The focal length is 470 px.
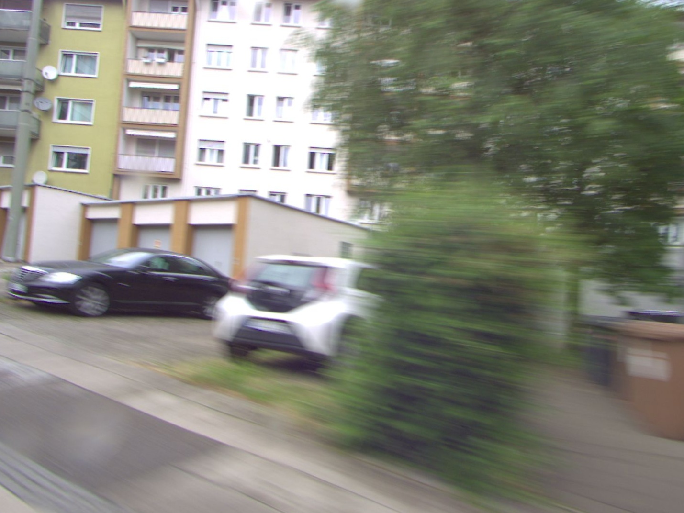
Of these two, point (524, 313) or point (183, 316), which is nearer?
point (524, 313)

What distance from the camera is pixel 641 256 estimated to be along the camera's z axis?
893 cm

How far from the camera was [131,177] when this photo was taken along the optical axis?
93.1ft

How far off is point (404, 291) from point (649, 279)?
24.4 ft

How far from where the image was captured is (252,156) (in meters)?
28.2

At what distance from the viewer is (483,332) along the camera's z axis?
3.21 m

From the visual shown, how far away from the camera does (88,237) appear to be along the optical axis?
68.9 ft

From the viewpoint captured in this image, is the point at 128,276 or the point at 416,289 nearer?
the point at 416,289

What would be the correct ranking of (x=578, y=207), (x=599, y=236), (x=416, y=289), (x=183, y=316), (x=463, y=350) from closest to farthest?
(x=463, y=350), (x=416, y=289), (x=578, y=207), (x=599, y=236), (x=183, y=316)

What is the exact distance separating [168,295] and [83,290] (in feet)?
6.11

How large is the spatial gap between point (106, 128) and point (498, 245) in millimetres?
30680

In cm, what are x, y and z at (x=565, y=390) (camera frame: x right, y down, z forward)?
(322, 185, 655)

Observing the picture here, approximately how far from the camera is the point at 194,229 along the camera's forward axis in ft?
57.8

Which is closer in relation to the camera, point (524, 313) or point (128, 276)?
point (524, 313)

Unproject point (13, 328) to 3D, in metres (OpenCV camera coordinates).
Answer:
(-4.68, 1.01, 7.00)

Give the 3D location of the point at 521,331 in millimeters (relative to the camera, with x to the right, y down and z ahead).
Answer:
(1266, 507, 3231)

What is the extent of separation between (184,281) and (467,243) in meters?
8.91

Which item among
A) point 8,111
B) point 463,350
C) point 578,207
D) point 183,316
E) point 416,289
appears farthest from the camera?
point 8,111

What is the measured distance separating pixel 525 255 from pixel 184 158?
27.7 metres

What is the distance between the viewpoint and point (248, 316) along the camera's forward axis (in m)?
5.87

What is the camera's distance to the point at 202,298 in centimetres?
1150

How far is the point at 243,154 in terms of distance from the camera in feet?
92.9

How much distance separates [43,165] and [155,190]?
6117mm
